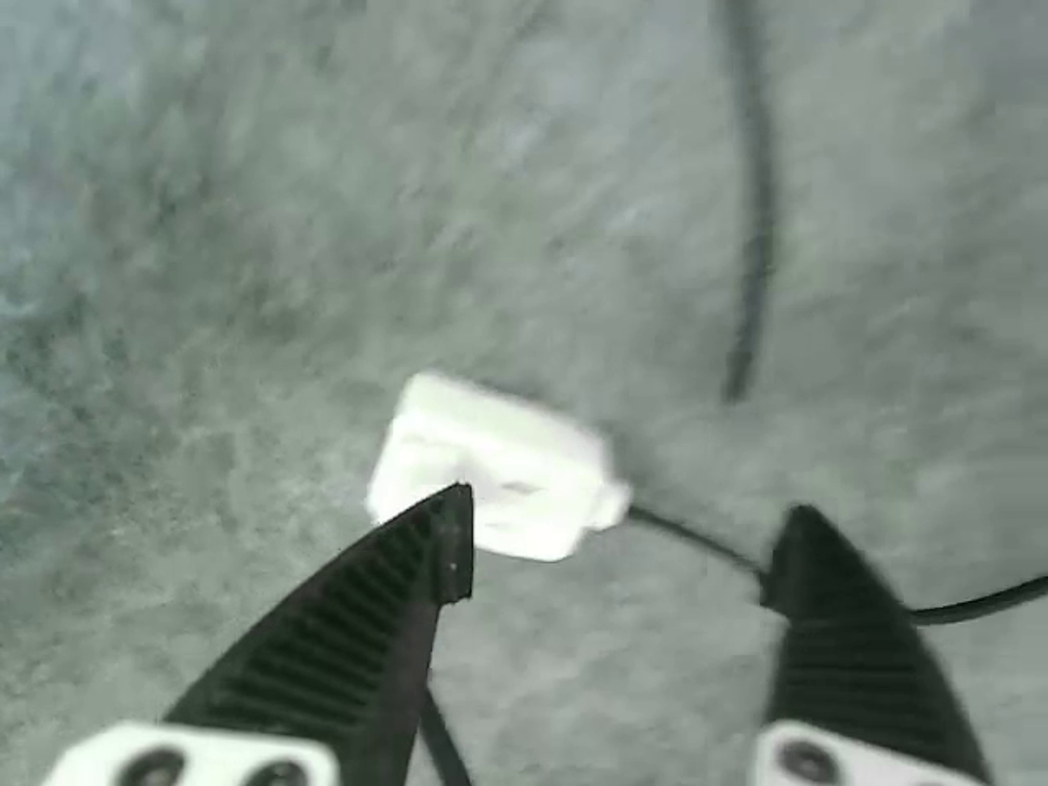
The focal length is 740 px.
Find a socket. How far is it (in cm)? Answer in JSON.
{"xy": [490, 467], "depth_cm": 16.1}
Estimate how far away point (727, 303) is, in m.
0.163
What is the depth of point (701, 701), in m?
0.216
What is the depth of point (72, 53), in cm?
14.0
